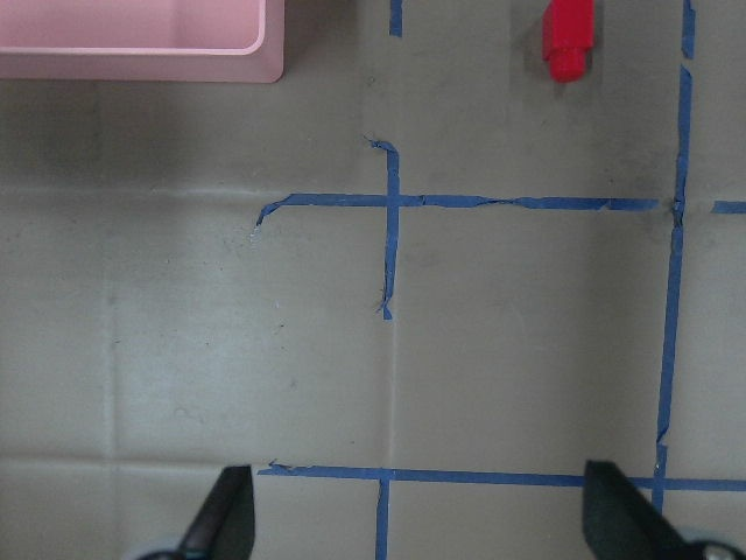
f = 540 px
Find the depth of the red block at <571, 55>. Along the camera's viewing axis, the red block at <571, 55> is 417 mm out.
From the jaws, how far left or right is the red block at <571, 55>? Taken left-right from the claw, the red block at <571, 55> is located 138 mm right.
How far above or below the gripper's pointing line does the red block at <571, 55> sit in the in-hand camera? Seen from the wrist camera, the red block at <571, 55> sits off the gripper axis vertically, at 201 mm up.
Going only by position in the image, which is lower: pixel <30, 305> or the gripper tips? In the image, the gripper tips appear lower than pixel <30, 305>.
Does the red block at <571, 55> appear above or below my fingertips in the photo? In the photo, the red block at <571, 55> is above the fingertips.
